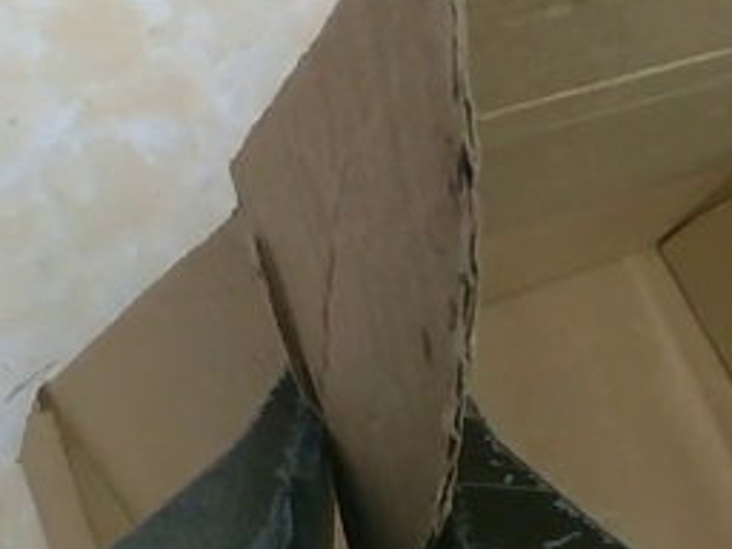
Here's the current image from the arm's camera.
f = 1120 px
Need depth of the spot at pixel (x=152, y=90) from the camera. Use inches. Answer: 15.6
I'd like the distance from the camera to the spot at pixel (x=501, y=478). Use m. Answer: 0.101
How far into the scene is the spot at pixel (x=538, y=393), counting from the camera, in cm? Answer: 40.0
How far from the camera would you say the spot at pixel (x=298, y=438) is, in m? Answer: 0.113
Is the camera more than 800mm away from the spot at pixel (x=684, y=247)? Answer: no
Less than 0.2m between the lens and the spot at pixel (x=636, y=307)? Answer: no
